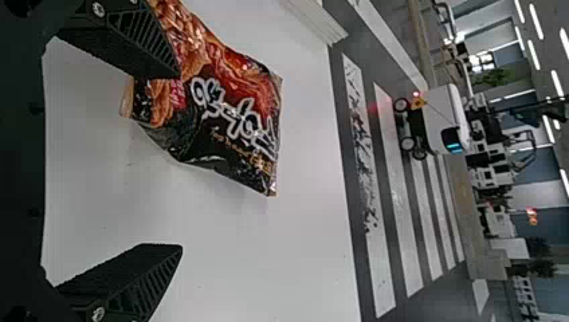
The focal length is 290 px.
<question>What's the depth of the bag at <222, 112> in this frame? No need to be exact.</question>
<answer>0.30 m</answer>
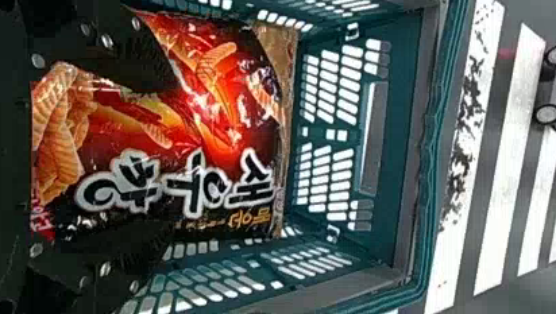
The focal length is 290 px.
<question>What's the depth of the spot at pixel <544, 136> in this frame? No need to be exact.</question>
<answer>2.85 m</answer>
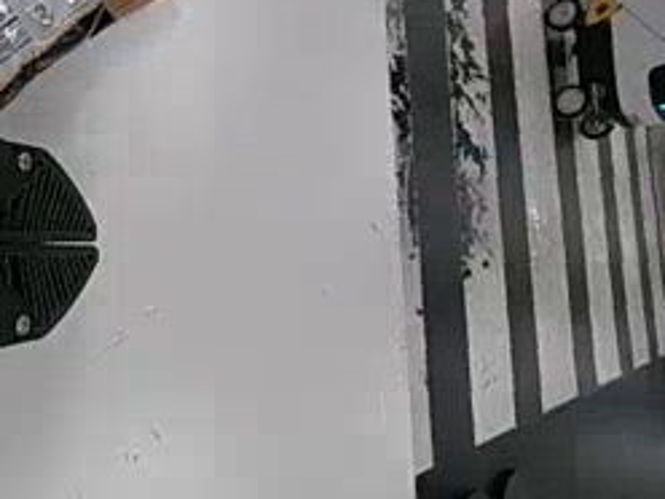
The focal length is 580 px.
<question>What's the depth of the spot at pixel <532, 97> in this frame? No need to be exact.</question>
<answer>3.11 m</answer>
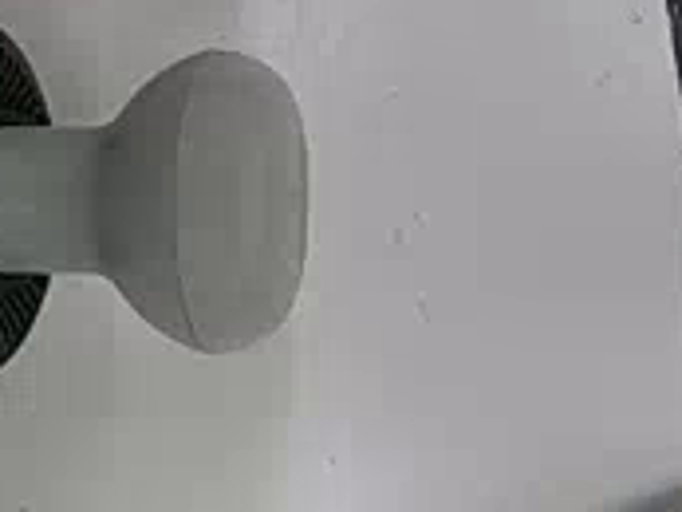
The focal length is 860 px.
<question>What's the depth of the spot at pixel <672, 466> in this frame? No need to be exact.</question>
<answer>0.43 m</answer>
